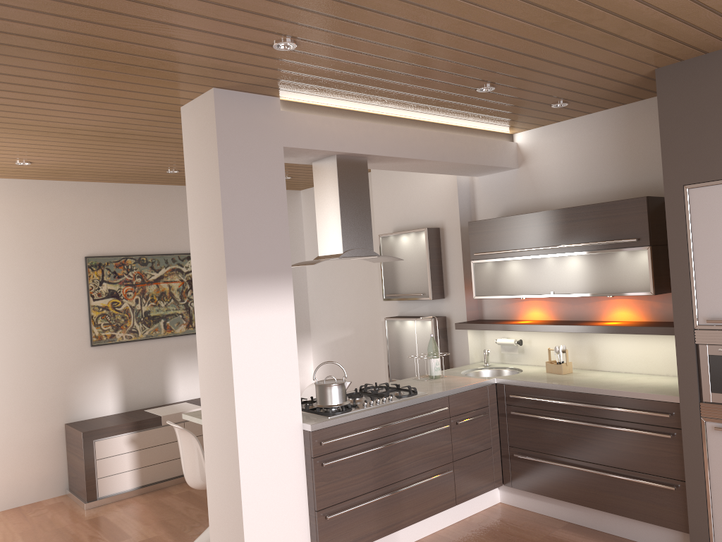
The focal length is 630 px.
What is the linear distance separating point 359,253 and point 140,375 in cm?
304

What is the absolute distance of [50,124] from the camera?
3.66 m

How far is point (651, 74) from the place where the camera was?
11.5ft

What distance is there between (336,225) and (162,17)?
1722 mm

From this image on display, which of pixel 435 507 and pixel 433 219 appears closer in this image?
pixel 435 507

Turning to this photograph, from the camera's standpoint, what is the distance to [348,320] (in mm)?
6533

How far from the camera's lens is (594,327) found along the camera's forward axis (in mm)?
4080

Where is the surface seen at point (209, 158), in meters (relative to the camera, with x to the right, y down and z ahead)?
(-0.79, -0.59, 3.26)

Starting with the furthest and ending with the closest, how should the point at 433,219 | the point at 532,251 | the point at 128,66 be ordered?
the point at 433,219 → the point at 532,251 → the point at 128,66

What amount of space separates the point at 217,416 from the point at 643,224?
8.95 feet

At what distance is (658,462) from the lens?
139 inches

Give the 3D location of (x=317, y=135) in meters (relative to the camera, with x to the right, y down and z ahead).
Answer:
(-0.25, -0.78, 3.60)

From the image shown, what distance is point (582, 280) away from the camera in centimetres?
412

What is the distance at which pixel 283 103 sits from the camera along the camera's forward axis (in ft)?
11.5

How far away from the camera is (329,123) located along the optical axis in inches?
144

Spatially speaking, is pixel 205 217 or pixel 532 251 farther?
pixel 532 251

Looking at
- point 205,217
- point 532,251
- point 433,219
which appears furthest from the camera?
point 433,219

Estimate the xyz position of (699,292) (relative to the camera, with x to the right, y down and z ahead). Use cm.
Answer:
(179, 11, 330)

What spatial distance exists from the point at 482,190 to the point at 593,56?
204cm

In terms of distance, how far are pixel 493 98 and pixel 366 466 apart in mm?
2308

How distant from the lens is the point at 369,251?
3.89m

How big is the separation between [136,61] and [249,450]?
6.39ft
